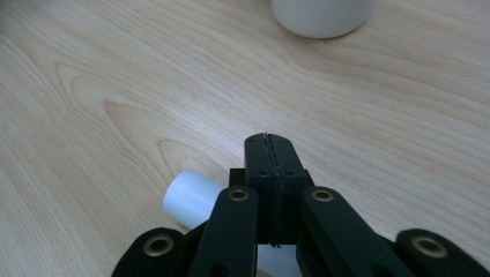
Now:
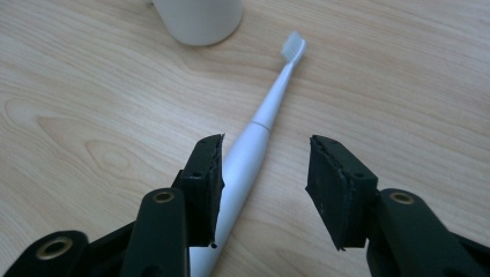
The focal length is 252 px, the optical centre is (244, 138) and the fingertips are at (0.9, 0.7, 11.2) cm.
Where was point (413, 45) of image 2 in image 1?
out of view
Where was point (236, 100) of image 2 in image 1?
[364, 115]
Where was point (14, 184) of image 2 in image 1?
[69, 178]
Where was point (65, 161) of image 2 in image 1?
[131, 160]
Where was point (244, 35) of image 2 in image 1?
[374, 31]
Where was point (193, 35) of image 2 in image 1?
[306, 23]
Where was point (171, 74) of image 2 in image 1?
[274, 69]
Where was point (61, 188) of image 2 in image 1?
[123, 195]
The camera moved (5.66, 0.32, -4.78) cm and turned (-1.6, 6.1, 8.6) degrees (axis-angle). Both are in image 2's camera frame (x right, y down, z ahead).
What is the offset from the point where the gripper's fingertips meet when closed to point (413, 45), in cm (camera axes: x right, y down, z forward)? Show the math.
In image 1: out of view, so can't triangulate
Depth ≈ 19.5 cm
Right of the camera ≈ 13.2 cm
Down from the camera ≈ -7.3 cm
From the fingertips = (right, down, depth) − fingertips = (13.2, -7.3, 19.5) − (0.9, 0.7, 11.2) = (12.3, -8.0, 8.3) cm
Between the fingers? no
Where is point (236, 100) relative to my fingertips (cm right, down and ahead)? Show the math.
In image 1: (364, 115)
Lens distortion: small
Corrected for the turn = (364, 115) rotated by (1.6, -6.1, -8.6) degrees = (328, 94)
Parallax in x = 328 − 236 = 92 px
Pixels from centre = 328 − 244 = 84 px
Depth = (focal length × move right − pixels from centre × move ahead) / parallax = (252 × 5.66 − 84 × (-4.78)) / 92 = (1426.32 − (-401.52)) / 92 = 1827.84 / 92 = 19.9 cm
Right of the camera = (x − centre x) × depth / focal length = (236 − 244) × 19.9 / 252 = -0.6 cm
Down from the camera = (y − centre y) × depth / focal length = (100 − 138) × 19.9 / 252 = -3.0 cm
From the fingertips = (right, down, depth) − fingertips = (-0.6, -3.0, 19.9) − (0.9, 0.7, 11.2) = (-1.5, -3.7, 8.7) cm
Between the fingers? no
